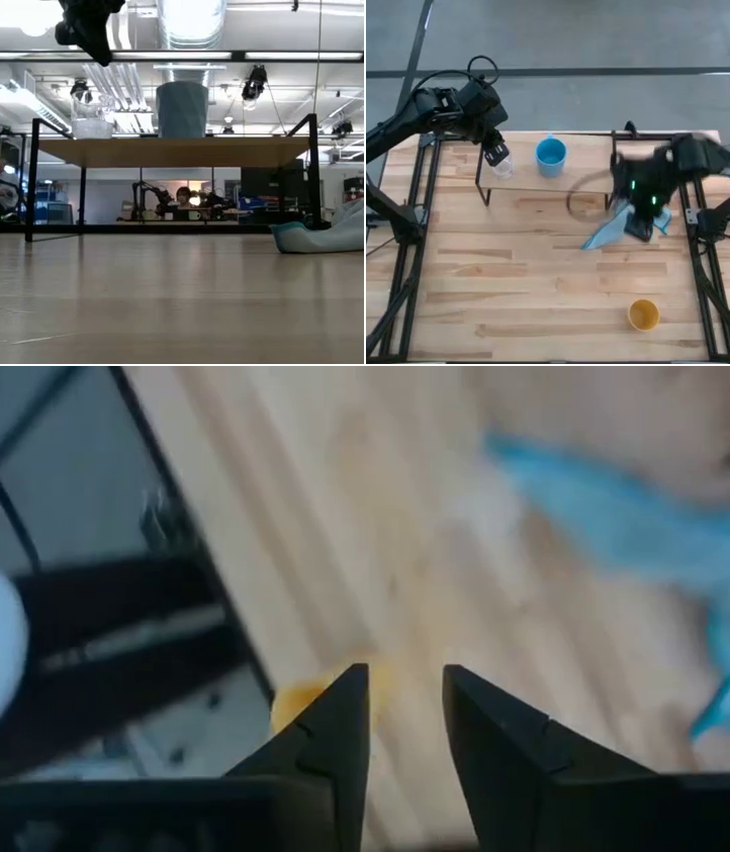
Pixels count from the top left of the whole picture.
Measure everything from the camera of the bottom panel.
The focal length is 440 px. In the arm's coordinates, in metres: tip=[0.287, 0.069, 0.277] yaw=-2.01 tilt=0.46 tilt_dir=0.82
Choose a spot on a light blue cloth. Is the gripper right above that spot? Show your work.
Light blue cloth: at (647, 543)
Spot straight below the gripper: (538, 561)
Error right in the picture ≈ 0.074 m
Error up in the picture ≈ 0.019 m
Picture right, in the arm's axes = (cos(yaw), sin(yaw)) = (cos(-2.01), sin(-2.01)) = (-0.425, -0.905)
Picture up, in the arm's axes = (-sin(yaw), cos(yaw)) = (0.905, -0.425)
Move = error right · picture right + error up · picture up = 0.074 · (-0.425, -0.905) + 0.019 · (0.905, -0.425) = (-0.014, -0.075) m
New position = tip + move = (0.287, 0.069) + (-0.014, -0.075) = (0.273, -0.006) m
Length of the move = √((-0.014)² + (-0.075)²) = 0.076 m
Lined up (within 0.02 m)? 0.076 ≥ 0.02, so no
